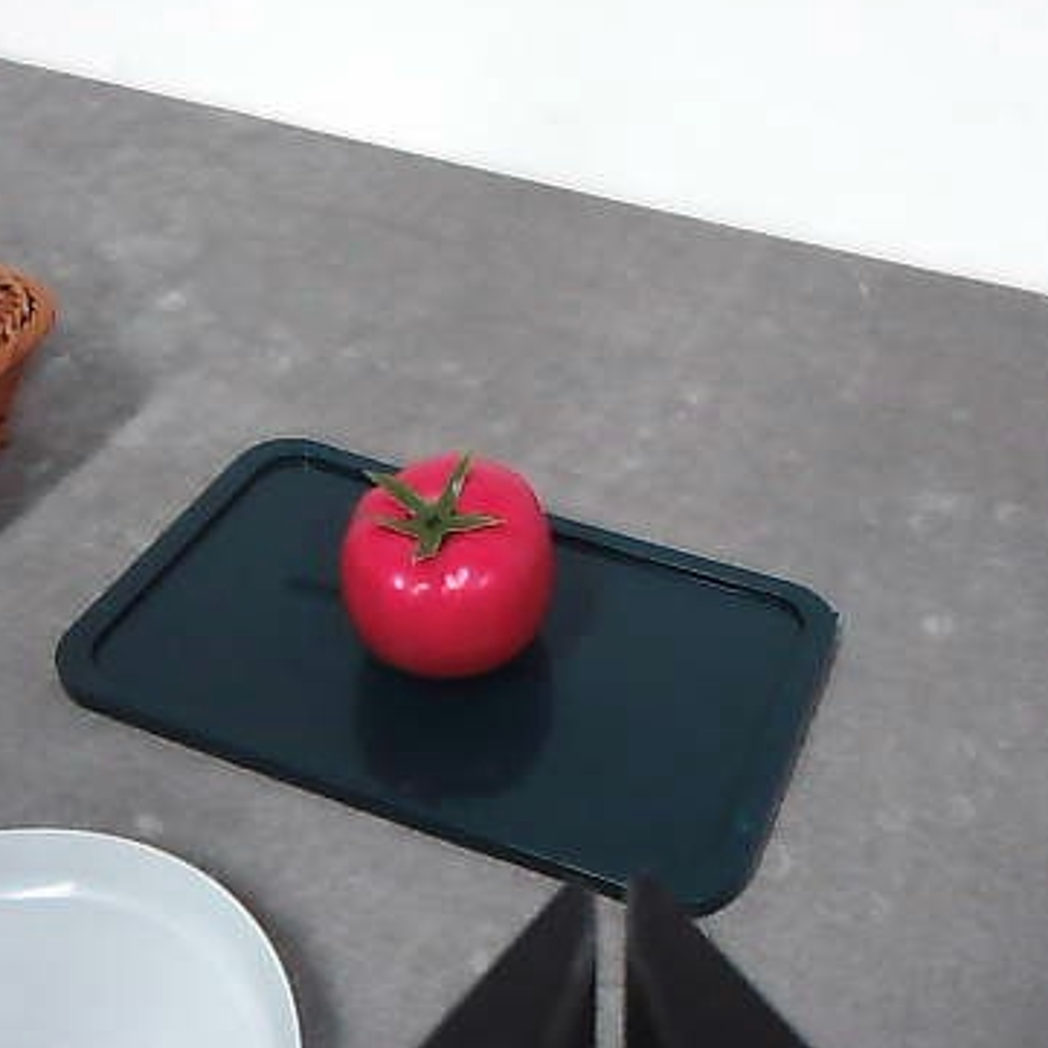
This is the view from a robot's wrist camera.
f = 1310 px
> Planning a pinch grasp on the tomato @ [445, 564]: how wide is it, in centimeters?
7.5 cm.
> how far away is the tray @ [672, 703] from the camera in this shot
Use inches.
19.3 in.
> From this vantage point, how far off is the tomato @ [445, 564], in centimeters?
45.2 cm.
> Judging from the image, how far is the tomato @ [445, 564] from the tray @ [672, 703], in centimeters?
10.2 cm.
